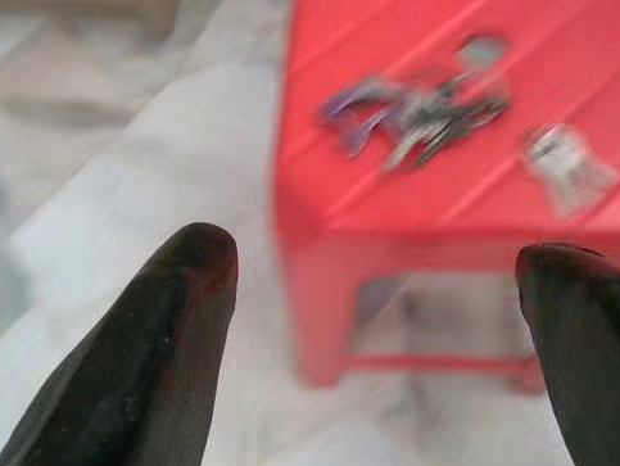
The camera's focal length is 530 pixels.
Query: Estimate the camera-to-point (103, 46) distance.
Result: 949 mm
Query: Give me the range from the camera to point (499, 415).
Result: 638 mm
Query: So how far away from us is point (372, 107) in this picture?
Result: 304 mm
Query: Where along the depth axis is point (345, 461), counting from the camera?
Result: 640 mm
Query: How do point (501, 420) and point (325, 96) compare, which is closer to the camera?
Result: Point (325, 96)
